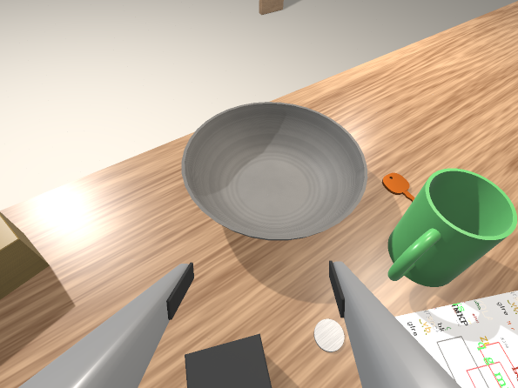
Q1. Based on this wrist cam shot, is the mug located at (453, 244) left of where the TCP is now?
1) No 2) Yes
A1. 1)

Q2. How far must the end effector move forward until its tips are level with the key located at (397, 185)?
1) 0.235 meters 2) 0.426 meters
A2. 1)

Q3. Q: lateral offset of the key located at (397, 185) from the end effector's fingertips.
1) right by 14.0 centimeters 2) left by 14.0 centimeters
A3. 1)

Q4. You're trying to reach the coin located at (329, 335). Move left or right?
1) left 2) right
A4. 2)

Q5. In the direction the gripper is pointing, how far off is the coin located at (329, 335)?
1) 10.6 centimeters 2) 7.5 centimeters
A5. 1)

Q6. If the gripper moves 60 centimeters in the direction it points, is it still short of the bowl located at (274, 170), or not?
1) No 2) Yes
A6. 1)

